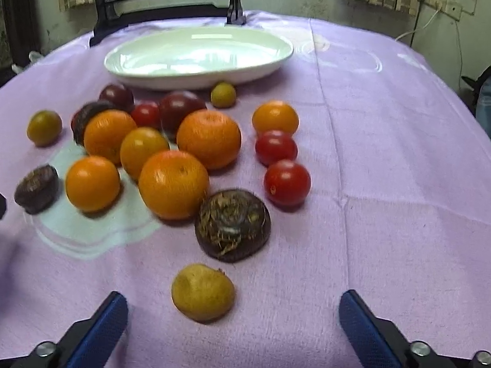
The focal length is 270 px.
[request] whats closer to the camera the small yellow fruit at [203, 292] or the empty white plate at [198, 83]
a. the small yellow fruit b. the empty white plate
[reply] a
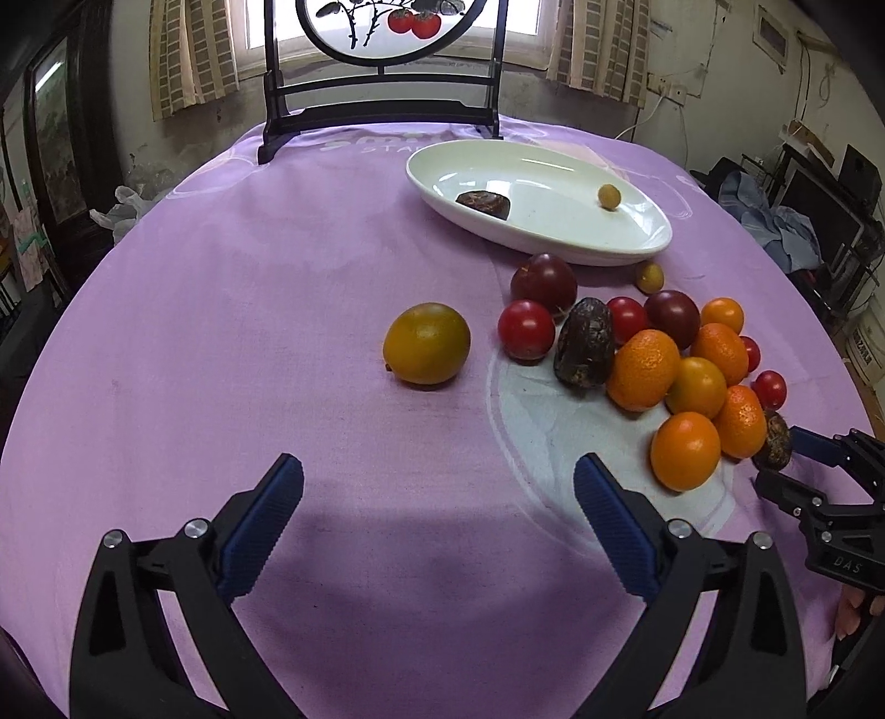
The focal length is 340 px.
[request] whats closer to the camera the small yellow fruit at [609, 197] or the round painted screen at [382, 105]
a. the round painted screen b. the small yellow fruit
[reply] b
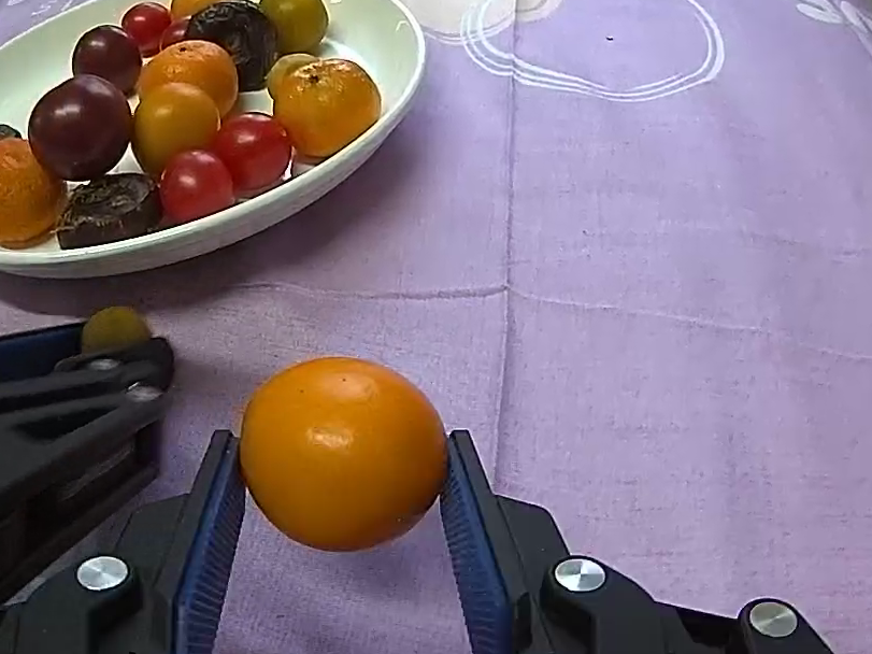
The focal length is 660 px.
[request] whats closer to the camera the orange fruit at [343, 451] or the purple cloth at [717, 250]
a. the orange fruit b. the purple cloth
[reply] a
